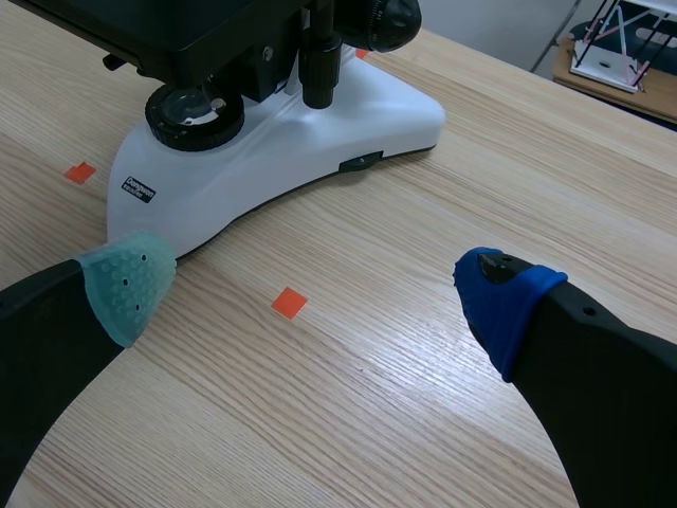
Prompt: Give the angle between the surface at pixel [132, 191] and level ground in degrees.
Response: 23 degrees.

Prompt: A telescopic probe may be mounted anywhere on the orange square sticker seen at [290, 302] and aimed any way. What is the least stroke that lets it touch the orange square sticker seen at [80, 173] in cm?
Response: 19 cm.

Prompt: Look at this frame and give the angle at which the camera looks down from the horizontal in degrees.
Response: 59 degrees.

